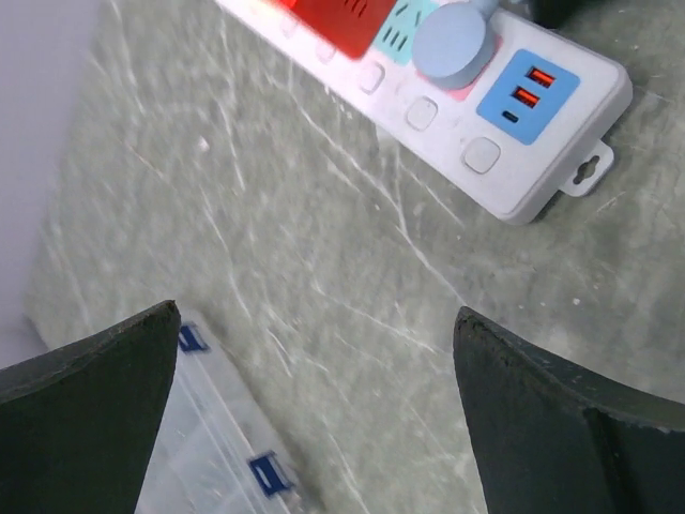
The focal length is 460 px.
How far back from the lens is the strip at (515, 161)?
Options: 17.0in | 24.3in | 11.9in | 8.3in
8.3in
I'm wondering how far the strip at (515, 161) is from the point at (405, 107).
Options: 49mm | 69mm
69mm
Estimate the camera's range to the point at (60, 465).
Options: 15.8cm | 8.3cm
8.3cm
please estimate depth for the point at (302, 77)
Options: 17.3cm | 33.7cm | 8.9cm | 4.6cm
33.7cm
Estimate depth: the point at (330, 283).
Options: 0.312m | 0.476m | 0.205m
0.312m
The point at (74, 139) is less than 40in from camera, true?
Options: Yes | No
Yes
